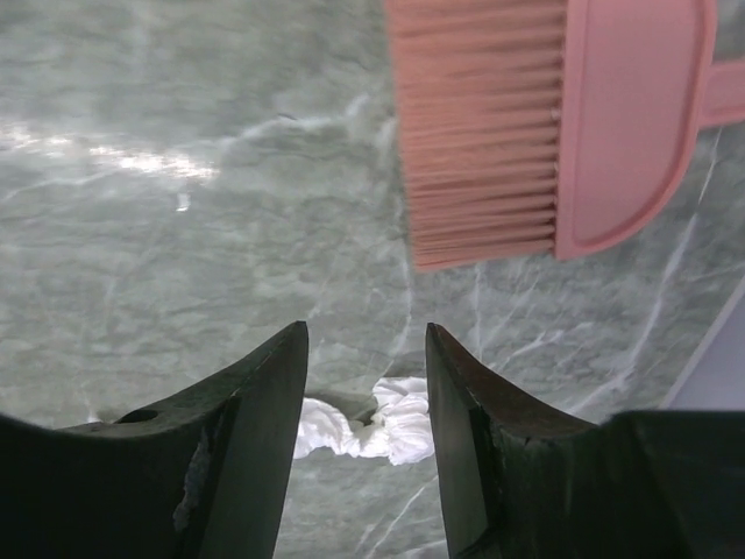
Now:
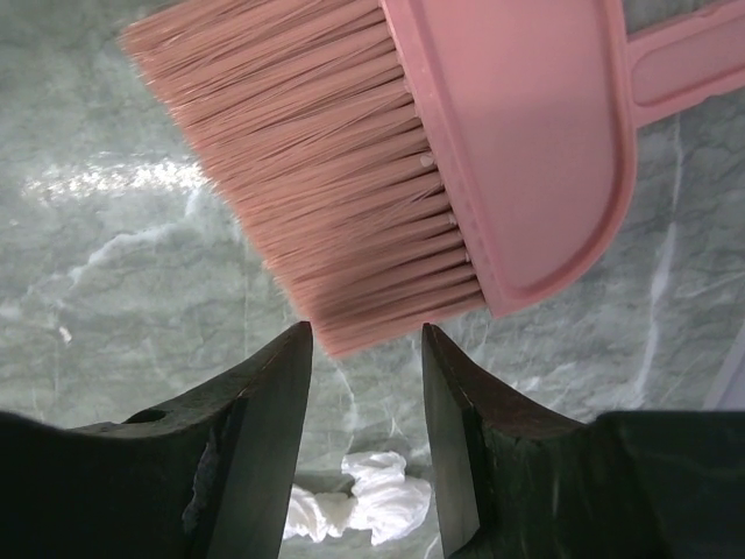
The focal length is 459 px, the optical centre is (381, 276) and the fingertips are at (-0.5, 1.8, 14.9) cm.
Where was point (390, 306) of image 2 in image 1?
[480, 230]
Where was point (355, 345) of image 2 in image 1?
[438, 261]
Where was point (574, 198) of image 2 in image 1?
[641, 172]
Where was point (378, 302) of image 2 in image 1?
[473, 224]
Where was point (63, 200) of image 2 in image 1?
[251, 74]
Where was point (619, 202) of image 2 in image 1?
[671, 182]
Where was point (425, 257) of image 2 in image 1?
[522, 195]
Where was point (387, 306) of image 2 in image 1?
[478, 230]
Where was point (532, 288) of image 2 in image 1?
[589, 241]
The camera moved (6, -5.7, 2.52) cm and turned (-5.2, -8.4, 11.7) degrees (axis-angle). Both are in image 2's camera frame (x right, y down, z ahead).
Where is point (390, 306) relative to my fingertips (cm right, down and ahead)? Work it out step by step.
Match in image 1: (480, 230)
Lens distortion: small
Corrected for the turn = (480, 230) rotated by (5.2, 8.4, -11.7) degrees = (538, 157)
Parallax in y = 157 - 306 = -149 px
Pixels from centre = 157 - 276 = -119 px
Depth = (focal length × move down - pixels from centre × move ahead) / parallax = (459 × (-5.7) - (-119) × 2.52) / (-149) = (-2616.3 - (-299.88)) / (-149) = -2316.42 / (-149) = 15.5 cm
Right of the camera = (x - centre x) × depth / focal length = (390 - 381) × 15.5 / 459 = 0.3 cm
Down from the camera = (y - centre y) × depth / focal length = (306 - 276) × 15.5 / 459 = 1.0 cm
From the fingertips = (right, down, depth) - fingertips = (0.3, 1.0, 15.5) - (-0.5, 1.8, 14.9) = (0.8, -0.8, 0.6) cm
If I closed now, would that point be between the fingertips? maybe
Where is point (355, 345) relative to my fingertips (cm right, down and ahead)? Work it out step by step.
Match in image 1: (438, 261)
Lens distortion: small
Corrected for the turn = (438, 261) rotated by (5.2, 8.4, -11.7) degrees = (500, 199)
Parallax in y = 199 - 345 = -146 px
Pixels from centre = 199 - 276 = -77 px
Depth = (focal length × move down - pixels from centre × move ahead) / parallax = (459 × (-5.7) - (-77) × 2.52) / (-146) = (-2616.3 - (-194.04)) / (-146) = -2422.26 / (-146) = 16.6 cm
Right of the camera = (x - centre x) × depth / focal length = (355 - 381) × 16.6 / 459 = -0.9 cm
Down from the camera = (y - centre y) × depth / focal length = (345 - 276) × 16.6 / 459 = 2.5 cm
From the fingertips = (right, down, depth) - fingertips = (-0.9, 2.5, 16.6) - (-0.5, 1.8, 14.9) = (-0.4, 0.7, 1.7) cm
If I closed now, would that point be between the fingertips? maybe
